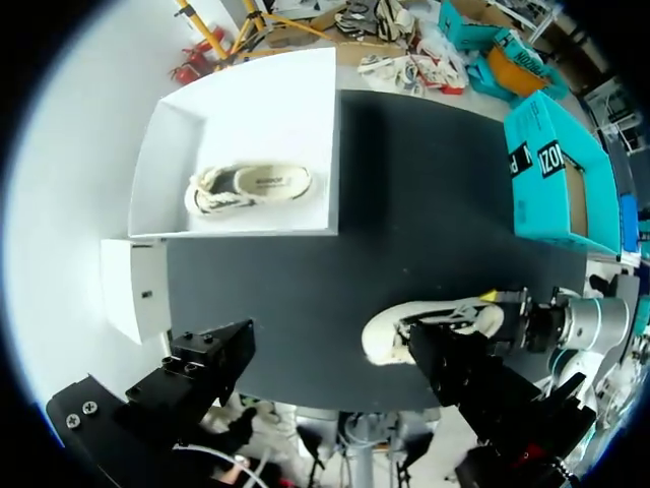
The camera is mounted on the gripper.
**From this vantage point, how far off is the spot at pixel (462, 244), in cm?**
34.1 cm

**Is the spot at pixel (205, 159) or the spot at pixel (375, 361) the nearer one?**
the spot at pixel (375, 361)

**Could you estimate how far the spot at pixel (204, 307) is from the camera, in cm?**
39.7 cm

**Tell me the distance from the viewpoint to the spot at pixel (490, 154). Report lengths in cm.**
32.7 cm

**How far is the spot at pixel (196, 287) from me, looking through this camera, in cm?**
39.8 cm

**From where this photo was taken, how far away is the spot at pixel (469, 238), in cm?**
33.9 cm

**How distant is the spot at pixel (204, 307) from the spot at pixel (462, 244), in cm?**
53.6 cm

